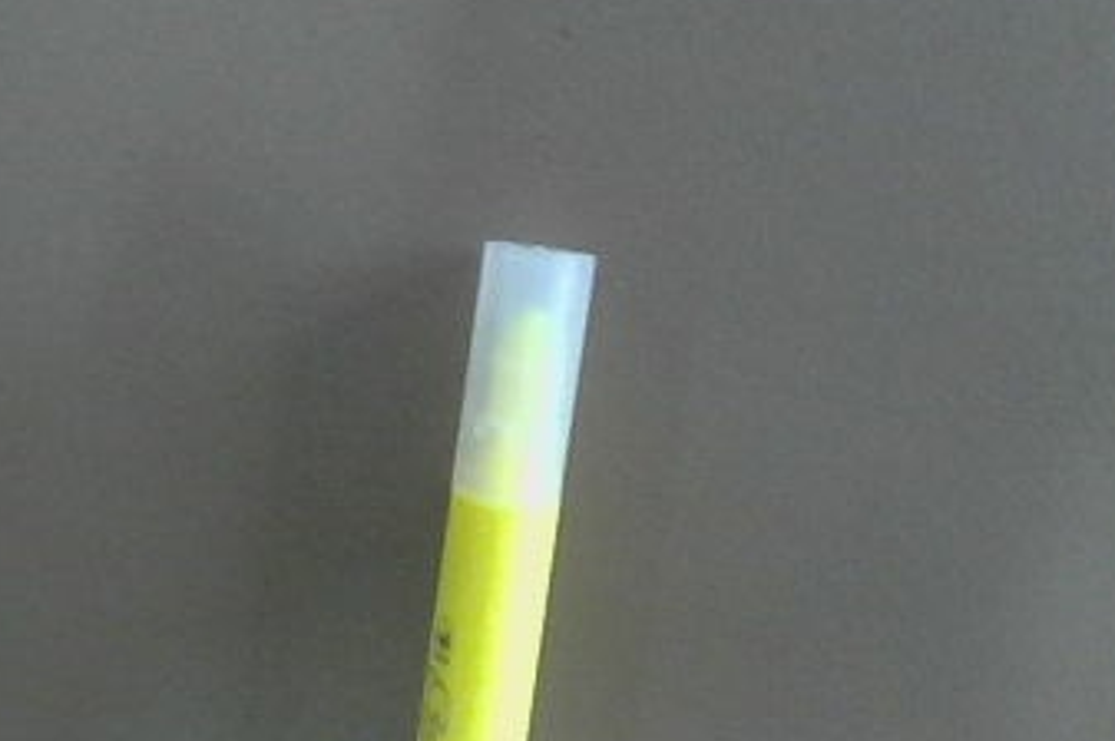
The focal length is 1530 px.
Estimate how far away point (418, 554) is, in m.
0.23
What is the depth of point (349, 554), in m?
0.23
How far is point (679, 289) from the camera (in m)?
0.22
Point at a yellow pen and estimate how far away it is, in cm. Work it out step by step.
Location: (488, 729)
Endpoints: (426, 662), (537, 677)
Size in the image = √((537 − 426)² + (677 − 662)²) = 112 px
Physical size ≈ 1.6 cm
Depth = focal length × physical size ÷ size in the image = 1530 × 1.6 ÷ 112 = 21.9 cm
